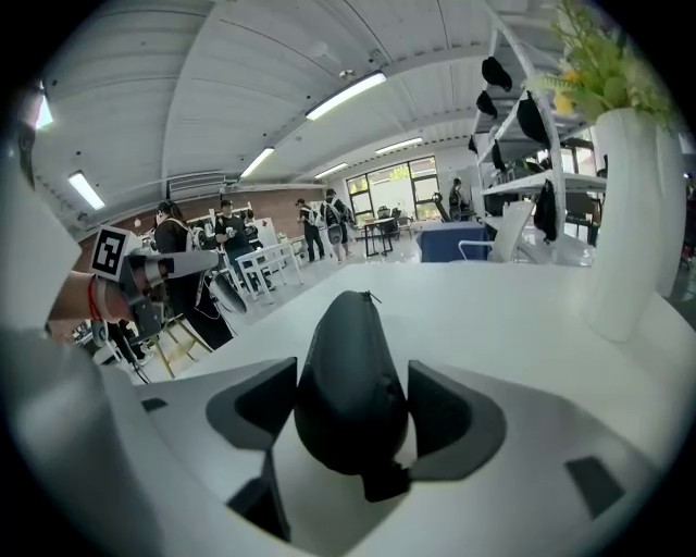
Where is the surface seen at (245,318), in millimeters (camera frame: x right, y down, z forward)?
(-1608, 573, 2172)

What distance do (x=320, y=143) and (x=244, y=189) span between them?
2.39m

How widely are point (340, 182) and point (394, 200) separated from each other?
1952mm

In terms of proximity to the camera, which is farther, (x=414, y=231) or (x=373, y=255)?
(x=414, y=231)

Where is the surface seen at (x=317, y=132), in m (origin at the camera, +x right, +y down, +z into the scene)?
(-0.755, -3.142, 2.747)

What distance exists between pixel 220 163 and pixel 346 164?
3317 mm

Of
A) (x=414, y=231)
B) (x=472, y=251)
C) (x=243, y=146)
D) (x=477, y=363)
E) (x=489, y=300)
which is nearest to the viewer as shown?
(x=477, y=363)

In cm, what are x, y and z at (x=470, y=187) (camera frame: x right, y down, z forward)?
(354.7, -278.6, 393.3)

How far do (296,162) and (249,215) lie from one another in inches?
79.46

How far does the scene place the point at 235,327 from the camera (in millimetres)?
1944

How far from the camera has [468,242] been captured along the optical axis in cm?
118.4

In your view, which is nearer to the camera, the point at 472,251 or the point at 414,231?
the point at 472,251

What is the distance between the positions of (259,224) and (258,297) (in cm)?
231.9

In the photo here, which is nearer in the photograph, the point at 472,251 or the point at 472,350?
the point at 472,350

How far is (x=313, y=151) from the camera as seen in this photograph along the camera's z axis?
3597mm

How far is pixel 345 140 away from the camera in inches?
132.84

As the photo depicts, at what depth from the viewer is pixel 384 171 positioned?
4.87 m

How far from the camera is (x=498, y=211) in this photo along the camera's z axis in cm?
181.8

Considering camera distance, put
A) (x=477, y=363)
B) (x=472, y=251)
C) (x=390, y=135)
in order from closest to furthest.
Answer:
1. (x=477, y=363)
2. (x=472, y=251)
3. (x=390, y=135)

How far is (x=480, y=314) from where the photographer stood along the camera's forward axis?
197 millimetres

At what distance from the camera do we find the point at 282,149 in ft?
10.01

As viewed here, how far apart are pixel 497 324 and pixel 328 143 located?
4721 millimetres

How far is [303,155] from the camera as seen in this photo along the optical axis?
3.62m
